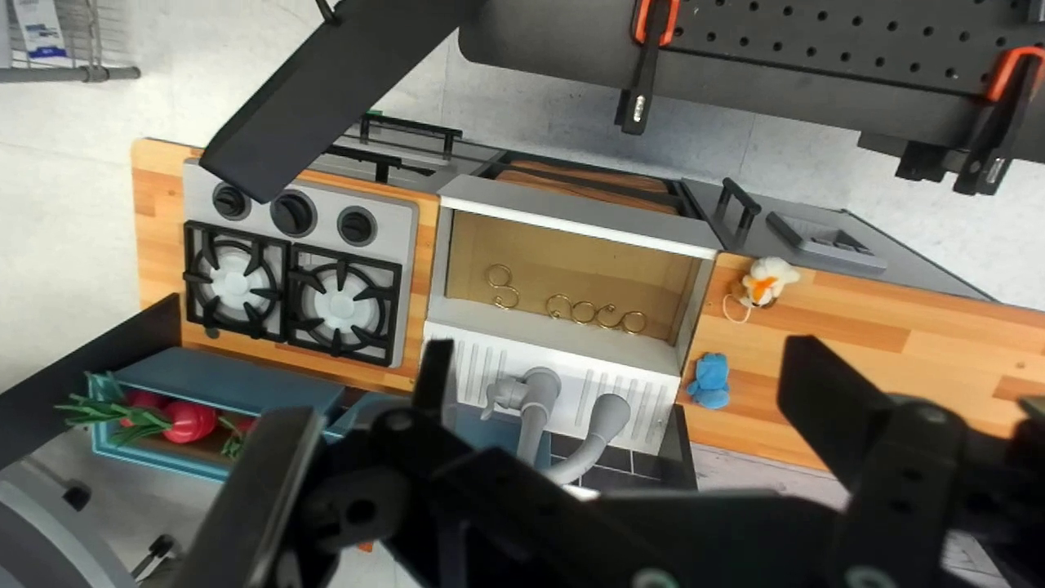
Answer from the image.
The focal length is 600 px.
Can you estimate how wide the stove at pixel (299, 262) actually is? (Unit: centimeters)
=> approximately 29.0 cm
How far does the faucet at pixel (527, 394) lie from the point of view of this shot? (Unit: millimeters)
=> approximately 725 mm
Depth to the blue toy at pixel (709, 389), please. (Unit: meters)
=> approximately 0.718 m
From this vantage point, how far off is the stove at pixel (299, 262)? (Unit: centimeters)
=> approximately 74.6 cm
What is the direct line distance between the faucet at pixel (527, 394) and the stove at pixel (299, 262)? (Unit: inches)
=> approximately 12.9 in
